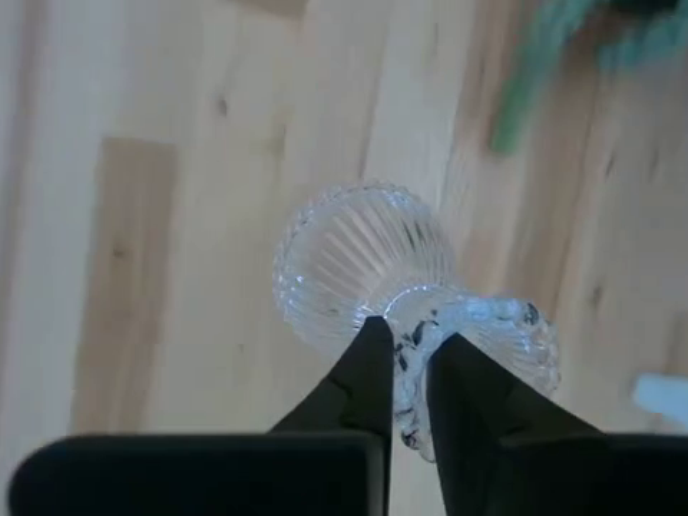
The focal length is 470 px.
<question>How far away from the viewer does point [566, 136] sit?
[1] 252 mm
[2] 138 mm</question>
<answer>1</answer>
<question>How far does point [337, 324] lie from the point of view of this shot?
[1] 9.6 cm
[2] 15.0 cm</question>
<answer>2</answer>
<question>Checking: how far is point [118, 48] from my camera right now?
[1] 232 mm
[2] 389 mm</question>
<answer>1</answer>
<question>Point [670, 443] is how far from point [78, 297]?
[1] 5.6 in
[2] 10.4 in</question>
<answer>2</answer>
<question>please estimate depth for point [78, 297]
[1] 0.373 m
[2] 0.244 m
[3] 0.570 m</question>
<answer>2</answer>
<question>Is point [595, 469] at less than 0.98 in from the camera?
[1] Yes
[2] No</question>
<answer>2</answer>
